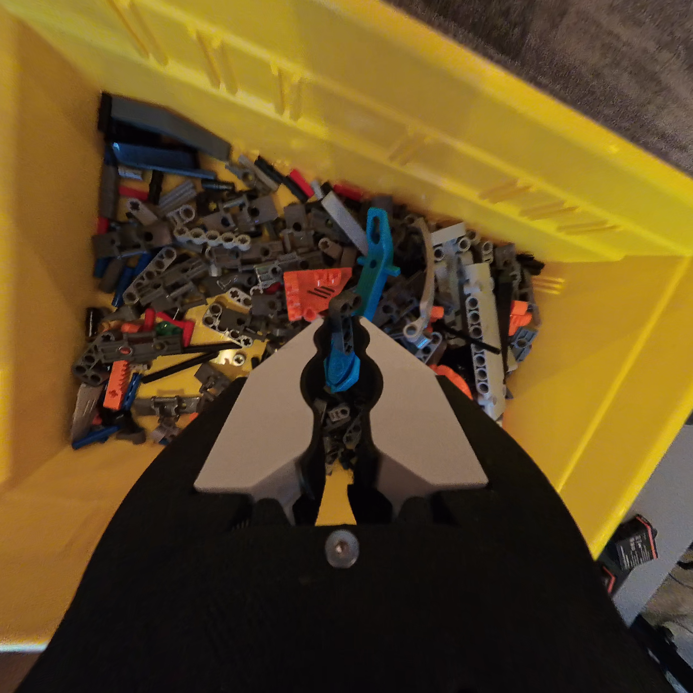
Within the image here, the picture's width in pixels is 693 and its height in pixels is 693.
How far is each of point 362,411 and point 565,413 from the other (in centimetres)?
11.7

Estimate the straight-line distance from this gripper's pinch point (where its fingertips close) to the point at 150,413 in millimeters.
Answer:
136

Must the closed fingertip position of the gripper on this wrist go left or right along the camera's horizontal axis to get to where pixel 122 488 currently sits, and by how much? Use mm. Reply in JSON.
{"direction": "left", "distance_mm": 120}

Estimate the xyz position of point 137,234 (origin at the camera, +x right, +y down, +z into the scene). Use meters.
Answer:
(-0.104, -0.056, 0.145)

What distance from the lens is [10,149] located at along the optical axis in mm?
103

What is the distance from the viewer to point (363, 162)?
13.1cm

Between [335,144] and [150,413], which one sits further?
[150,413]

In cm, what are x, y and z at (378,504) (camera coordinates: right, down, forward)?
(2.0, 10.1, 18.6)

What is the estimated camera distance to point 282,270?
0.528 ft

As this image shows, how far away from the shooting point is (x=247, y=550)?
0.050m

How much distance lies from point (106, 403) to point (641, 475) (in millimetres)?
281

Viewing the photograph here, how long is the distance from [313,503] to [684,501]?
0.415 meters

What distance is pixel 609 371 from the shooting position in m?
0.150

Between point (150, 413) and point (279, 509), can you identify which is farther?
point (150, 413)

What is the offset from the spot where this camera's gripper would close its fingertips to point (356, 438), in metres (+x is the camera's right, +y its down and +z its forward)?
(0.008, 0.071, 0.028)

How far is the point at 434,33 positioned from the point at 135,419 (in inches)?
8.96

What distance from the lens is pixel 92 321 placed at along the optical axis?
6.20 inches

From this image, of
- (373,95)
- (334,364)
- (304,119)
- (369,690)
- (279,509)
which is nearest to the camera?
(369,690)

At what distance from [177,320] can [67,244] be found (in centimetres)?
5.6

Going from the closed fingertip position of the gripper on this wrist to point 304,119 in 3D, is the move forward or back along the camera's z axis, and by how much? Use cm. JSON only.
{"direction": "back", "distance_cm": 4.1}

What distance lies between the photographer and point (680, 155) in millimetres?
954

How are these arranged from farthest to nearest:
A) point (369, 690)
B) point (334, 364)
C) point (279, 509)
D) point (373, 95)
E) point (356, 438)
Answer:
point (356, 438) → point (334, 364) → point (373, 95) → point (279, 509) → point (369, 690)

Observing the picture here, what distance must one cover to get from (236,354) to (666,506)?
1.520 ft

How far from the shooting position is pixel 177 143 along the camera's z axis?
144mm

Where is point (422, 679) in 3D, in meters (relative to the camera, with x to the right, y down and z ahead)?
(0.010, 0.043, 0.038)

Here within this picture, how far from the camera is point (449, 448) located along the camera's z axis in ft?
0.237

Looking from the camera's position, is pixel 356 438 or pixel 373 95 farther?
pixel 356 438
